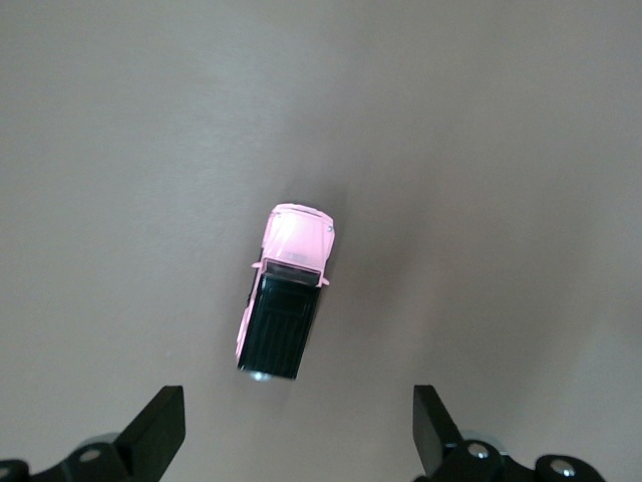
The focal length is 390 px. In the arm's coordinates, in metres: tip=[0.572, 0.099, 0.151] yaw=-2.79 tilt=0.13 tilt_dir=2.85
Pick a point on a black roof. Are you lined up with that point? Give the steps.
Black roof: pixel (284, 291)
Where the gripper would land: (292, 309)
Offset right in the picture ≈ -0.005 m
Offset up in the picture ≈ 0.012 m
Picture right, in the arm's axes = (cos(yaw), sin(yaw)) = (cos(-2.79), sin(-2.79)) = (-0.939, -0.344)
Picture up, in the arm's axes = (-sin(yaw), cos(yaw)) = (0.344, -0.939)
Move = offset right × picture right + offset up × picture up = -0.005 × (-0.939, -0.344) + 0.012 × (0.344, -0.939) = (0.009, -0.010) m
New position = tip + move = (0.572, 0.099) + (0.009, -0.010) = (0.581, 0.089) m
Distance to move = √(0.009² + (-0.010)²) = 0.013 m
Lined up (within 0.02 m)? 0.013 < 0.02, so yes
